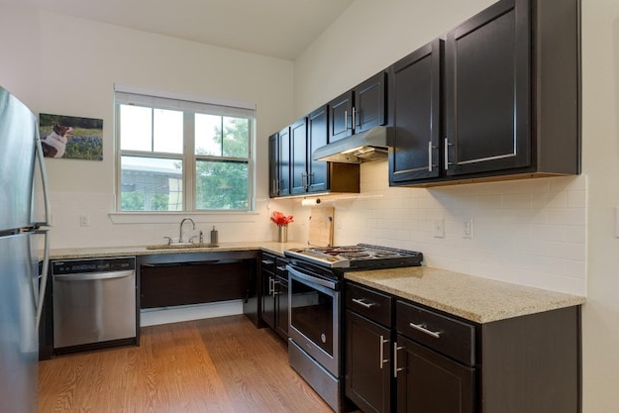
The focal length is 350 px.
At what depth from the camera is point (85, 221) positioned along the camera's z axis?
3516mm

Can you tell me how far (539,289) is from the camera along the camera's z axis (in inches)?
66.0

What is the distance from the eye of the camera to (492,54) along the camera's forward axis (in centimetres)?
158

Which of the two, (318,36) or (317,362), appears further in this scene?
(318,36)

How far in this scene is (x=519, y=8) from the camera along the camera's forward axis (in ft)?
4.82

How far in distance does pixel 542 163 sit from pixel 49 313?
362 centimetres

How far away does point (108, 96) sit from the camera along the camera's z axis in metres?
3.62

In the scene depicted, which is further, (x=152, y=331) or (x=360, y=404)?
(x=152, y=331)

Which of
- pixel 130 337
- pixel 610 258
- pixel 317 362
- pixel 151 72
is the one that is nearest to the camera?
pixel 610 258

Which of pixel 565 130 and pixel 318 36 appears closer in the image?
pixel 565 130

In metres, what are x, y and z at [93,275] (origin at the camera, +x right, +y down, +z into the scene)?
(-1.86, 0.60, 3.04)

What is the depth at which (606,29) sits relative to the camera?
1490 millimetres

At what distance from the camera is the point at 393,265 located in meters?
2.28

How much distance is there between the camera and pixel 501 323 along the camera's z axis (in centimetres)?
134

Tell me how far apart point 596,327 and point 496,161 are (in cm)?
83

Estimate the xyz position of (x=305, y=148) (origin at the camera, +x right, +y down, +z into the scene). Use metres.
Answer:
(-0.04, -0.55, 3.32)

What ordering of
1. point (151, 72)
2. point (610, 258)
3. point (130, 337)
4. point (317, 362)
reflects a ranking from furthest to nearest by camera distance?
point (151, 72) > point (130, 337) > point (317, 362) > point (610, 258)

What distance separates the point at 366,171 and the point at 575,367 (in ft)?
6.25

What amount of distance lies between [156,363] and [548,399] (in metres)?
2.66

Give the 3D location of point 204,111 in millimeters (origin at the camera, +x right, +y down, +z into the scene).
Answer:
(-1208, -1094, 4051)

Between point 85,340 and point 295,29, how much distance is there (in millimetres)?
3571

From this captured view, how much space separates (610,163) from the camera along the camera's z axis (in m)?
1.47

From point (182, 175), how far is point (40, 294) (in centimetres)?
230
